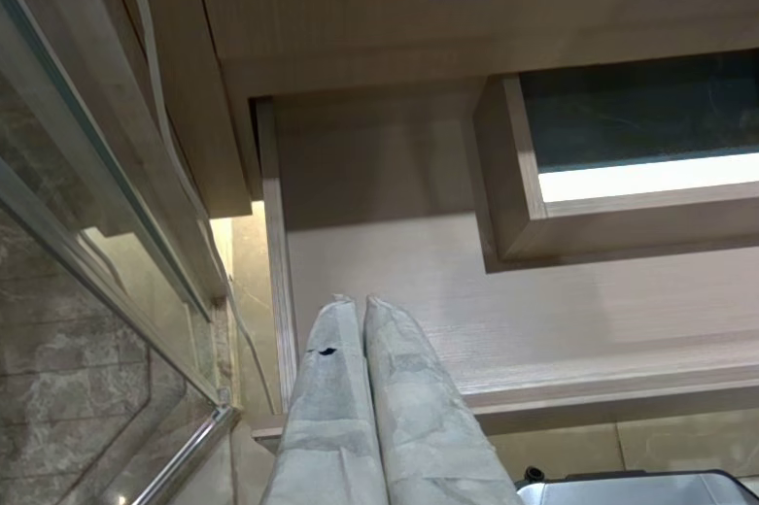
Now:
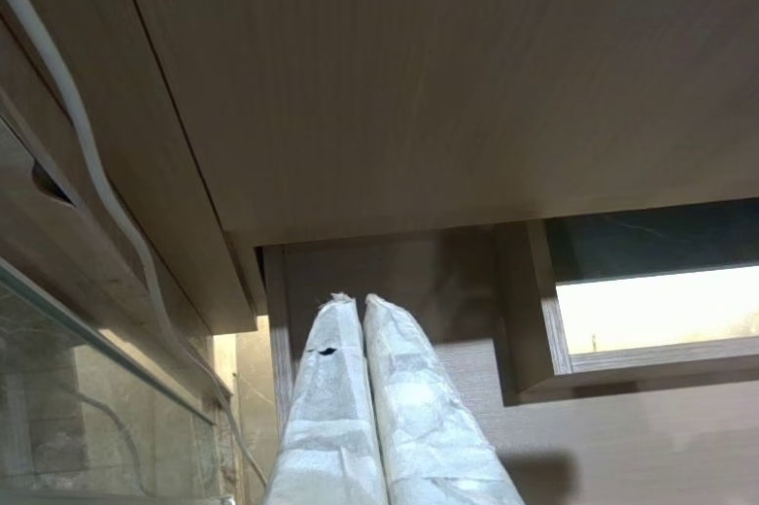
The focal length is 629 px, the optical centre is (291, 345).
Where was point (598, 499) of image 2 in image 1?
[569, 356]
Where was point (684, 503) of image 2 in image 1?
[658, 361]
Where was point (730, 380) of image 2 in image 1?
[697, 248]
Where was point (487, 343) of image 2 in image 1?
[469, 215]
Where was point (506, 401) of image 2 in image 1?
[488, 269]
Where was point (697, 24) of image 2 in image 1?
out of view
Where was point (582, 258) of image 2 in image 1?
[553, 140]
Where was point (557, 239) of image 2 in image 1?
[528, 123]
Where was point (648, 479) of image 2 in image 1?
[623, 339]
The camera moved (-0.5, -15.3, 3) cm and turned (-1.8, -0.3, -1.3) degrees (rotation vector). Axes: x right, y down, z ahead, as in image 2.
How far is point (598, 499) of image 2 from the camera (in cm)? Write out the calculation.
In image 1: (569, 356)
Lens distortion: small
Corrected for the turn = (569, 356) rotated by (1.8, 0.3, 1.3) degrees = (573, 343)
Disparity in y = 343 - 499 = -156 px
Pixels from centre = 343 - 345 = -2 px
Depth = (focal length * move down - pixels from centre * move ahead) / disparity = (629 * (-15.3) - (-2) * 3) / (-156) = (-9623.7 - (-6)) / (-156) = -9617.7 / (-156) = 61.7 cm
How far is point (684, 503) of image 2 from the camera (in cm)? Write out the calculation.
In image 1: (658, 361)
Lens distortion: too large to triangulate
Estimated depth ≈ 61.9 cm
